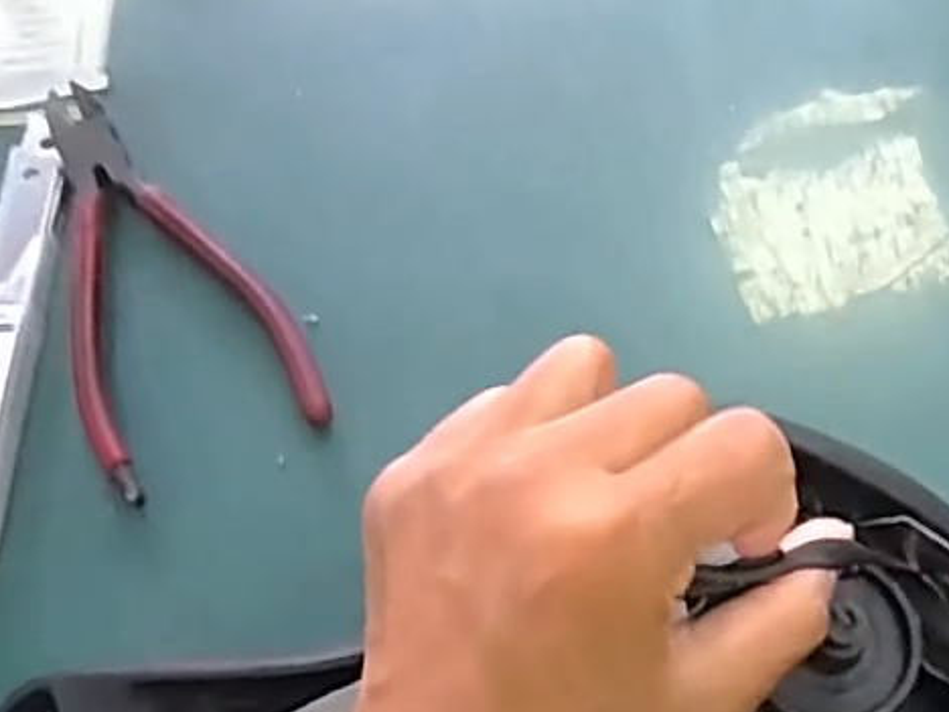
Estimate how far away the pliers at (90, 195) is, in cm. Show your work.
Opposite edges: (51, 94), (328, 426)
True size across the view ≈ 14.1 cm
Apparent size = √((328 − 51)² + (426 − 94)²) = 432 px
Focal length ≈ 1150 px
Depth = focal length × true size ÷ apparent size = 1150 × 14.1 ÷ 432 = 37.5 cm
